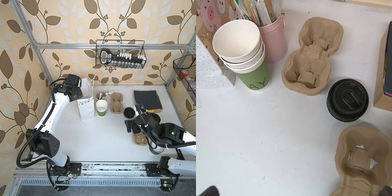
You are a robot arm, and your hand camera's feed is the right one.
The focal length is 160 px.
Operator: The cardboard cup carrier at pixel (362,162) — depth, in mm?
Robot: 326
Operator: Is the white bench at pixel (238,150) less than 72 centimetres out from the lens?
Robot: yes
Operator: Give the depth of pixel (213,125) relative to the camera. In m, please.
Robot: 0.390
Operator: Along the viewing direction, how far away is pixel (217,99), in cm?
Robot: 42.0
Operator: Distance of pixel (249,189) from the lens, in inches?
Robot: 12.8
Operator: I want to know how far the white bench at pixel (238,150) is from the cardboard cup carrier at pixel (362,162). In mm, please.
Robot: 268
